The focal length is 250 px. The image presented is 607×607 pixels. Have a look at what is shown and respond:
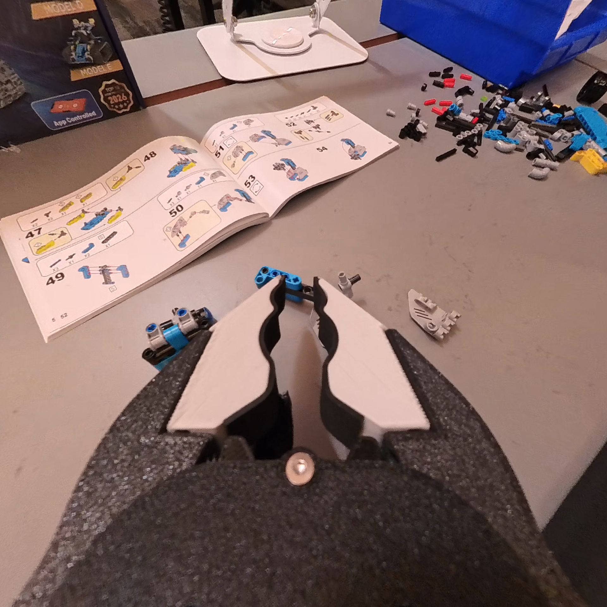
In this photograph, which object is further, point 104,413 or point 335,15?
point 335,15

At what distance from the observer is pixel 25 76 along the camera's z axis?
0.225 metres

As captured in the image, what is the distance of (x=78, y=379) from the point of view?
16.3cm

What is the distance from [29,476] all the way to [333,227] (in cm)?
25.9

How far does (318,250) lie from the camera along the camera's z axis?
220 millimetres

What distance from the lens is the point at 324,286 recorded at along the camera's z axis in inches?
4.83

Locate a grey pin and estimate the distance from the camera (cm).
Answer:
(346, 282), 18.0 cm

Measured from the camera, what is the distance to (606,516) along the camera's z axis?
0.133m

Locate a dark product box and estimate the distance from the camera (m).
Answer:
(65, 65), 0.234 m

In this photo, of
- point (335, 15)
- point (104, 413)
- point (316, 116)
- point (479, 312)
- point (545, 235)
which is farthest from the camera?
point (335, 15)

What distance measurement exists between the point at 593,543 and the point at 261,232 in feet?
0.905

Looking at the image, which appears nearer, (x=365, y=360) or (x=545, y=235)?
(x=365, y=360)

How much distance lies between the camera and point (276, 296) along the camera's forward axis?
0.388ft

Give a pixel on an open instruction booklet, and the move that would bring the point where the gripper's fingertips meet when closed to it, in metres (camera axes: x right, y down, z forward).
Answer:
(197, 197), offset (-0.090, -0.076, 0.063)

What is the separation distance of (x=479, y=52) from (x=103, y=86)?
1.578 ft

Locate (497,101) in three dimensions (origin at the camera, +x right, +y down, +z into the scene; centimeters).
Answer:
(25.6, -26.8, 33.7)

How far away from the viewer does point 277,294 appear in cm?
12.0

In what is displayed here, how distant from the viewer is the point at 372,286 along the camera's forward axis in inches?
8.13

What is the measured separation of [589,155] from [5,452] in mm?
568

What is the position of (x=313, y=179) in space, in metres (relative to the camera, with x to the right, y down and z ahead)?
(0.009, -0.118, 0.242)
